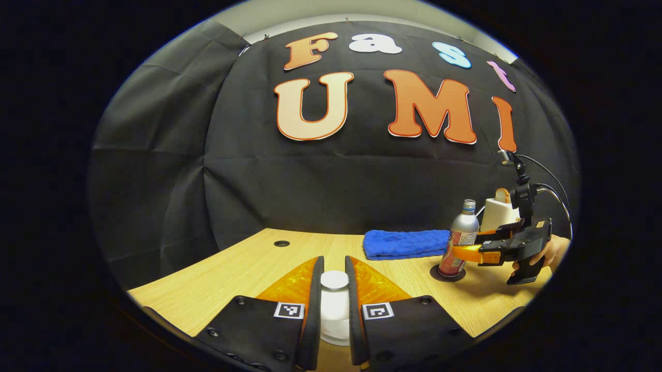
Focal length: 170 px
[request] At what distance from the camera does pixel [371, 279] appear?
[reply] The camera's distance to pixel [371, 279] comes out to 96 mm.
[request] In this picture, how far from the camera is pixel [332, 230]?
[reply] The z-distance from the camera to pixel [332, 230] is 595 mm.
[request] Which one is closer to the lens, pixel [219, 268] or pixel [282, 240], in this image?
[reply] Of pixel [219, 268] and pixel [282, 240], nearest the camera position is pixel [219, 268].
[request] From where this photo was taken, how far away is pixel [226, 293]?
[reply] Along the camera's viewing axis, pixel [226, 293] is 202 mm out.
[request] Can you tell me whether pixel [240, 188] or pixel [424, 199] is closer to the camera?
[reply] Weighing pixel [240, 188] against pixel [424, 199] for camera distance, the nearer is pixel [424, 199].
